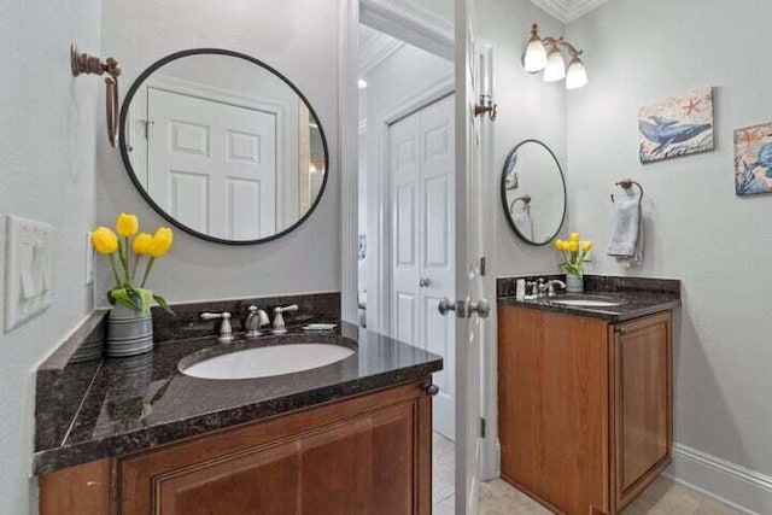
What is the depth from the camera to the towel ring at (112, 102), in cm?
82.6
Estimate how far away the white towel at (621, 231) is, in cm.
205.1
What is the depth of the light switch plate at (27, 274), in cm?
43.7
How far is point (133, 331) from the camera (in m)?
0.917
